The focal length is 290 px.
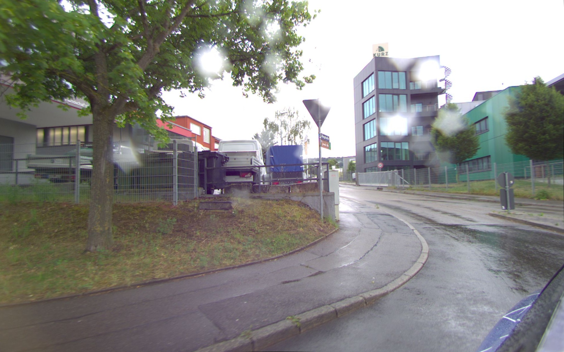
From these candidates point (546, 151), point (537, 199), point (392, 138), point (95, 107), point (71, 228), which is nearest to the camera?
point (95, 107)

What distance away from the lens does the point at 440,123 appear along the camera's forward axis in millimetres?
29505

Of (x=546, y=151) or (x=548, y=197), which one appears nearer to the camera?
(x=548, y=197)

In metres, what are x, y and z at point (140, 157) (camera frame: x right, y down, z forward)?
(-4.08, -0.42, 8.63)

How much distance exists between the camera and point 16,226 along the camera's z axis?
602 cm

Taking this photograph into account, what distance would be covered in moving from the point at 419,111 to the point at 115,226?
5365 cm

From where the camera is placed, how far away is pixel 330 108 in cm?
727

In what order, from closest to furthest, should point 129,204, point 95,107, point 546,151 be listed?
point 95,107
point 129,204
point 546,151

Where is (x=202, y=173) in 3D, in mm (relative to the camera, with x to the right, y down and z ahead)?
(-2139, 26, 8260)

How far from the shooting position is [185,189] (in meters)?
8.01

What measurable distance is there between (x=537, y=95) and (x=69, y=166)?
82.0ft

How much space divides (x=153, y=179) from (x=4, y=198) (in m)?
3.46

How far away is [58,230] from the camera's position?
617cm

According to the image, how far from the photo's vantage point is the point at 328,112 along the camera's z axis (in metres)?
7.29

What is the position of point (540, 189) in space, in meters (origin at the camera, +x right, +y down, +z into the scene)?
(14.93, 0.91, 16.61)

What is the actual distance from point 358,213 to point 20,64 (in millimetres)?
8738

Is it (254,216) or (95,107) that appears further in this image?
(254,216)

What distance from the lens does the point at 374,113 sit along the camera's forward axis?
2027 inches

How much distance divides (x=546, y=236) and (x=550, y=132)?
15.4m

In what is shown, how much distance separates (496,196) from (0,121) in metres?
27.8

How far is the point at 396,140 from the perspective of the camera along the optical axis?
165ft

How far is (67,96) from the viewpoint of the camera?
7132mm

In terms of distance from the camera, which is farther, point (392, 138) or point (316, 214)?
point (392, 138)
